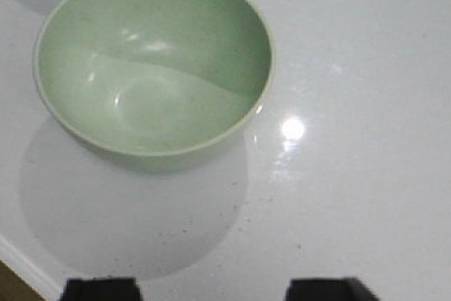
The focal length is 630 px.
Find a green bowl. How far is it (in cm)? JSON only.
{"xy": [153, 58], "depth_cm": 40.7}
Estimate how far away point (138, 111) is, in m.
0.395
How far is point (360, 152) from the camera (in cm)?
39.3
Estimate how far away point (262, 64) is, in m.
0.357
